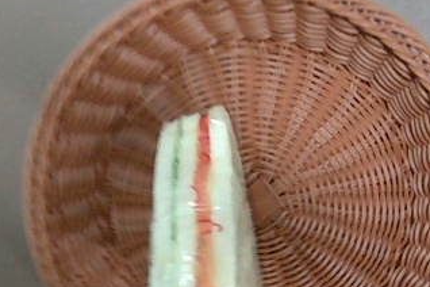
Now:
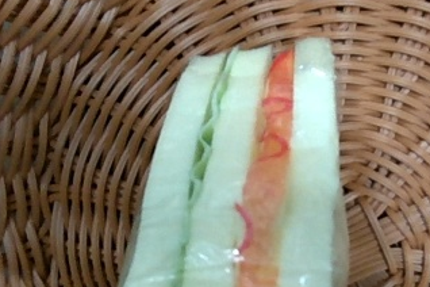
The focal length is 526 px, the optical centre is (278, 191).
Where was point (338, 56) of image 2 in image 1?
[233, 109]
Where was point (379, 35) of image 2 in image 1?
[251, 95]
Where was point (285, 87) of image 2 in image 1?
[207, 131]
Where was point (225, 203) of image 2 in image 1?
[186, 185]
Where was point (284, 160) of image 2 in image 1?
[208, 163]
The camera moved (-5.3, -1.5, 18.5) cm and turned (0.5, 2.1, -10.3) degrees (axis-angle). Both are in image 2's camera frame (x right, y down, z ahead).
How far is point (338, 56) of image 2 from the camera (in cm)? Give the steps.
Same point in image 1: (233, 109)
Lens distortion: small
Corrected for the turn = (233, 109) rotated by (-0.5, -2.1, 10.3) degrees = (229, 105)
Shift in x = 229 - 338 = -109 px
Pixels from centre = 229 - 278 = -49 px
Depth = (focal length * move right - pixels from centre * move ahead) / shift = (526 * (-5.3) - (-49) * 18.5) / (-109) = (-2787.8 - (-906.5)) / (-109) = -1881.3 / (-109) = 17.3 cm
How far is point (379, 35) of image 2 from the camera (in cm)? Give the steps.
Same point in image 1: (251, 95)
Lens distortion: small
Corrected for the turn = (251, 95) rotated by (-0.5, -2.1, 10.3) degrees = (249, 95)
Shift in x = 249 - 379 = -130 px
Pixels from centre = 249 - 278 = -29 px
Depth = (focal length * move right - pixels from centre * move ahead) / shift = (526 * (-5.3) - (-29) * 18.5) / (-130) = (-2787.8 - (-536.5)) / (-130) = -2251.3 / (-130) = 17.3 cm
